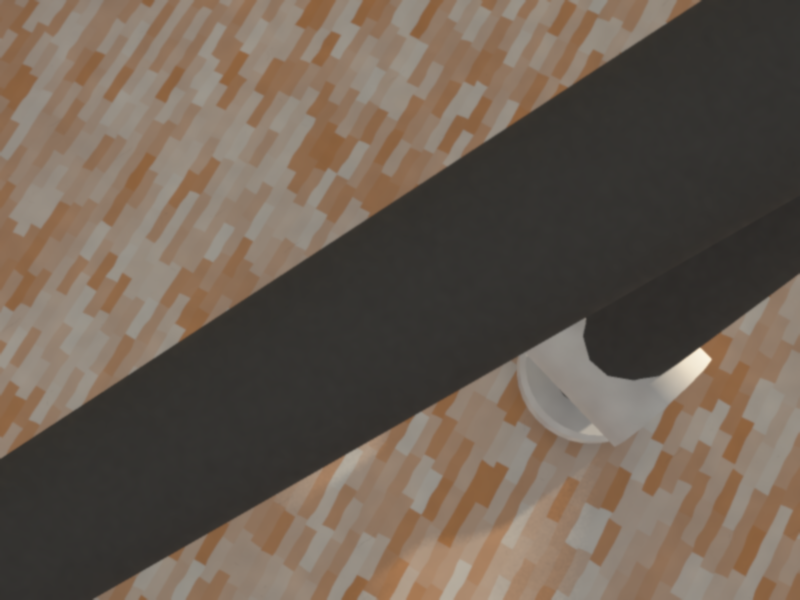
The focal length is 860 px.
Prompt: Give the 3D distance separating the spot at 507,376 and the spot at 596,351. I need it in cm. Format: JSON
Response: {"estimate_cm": 15.0}

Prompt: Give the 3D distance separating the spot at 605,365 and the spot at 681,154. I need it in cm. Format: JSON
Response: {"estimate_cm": 28.3}

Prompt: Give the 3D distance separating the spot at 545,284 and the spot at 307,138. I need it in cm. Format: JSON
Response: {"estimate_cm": 47.8}

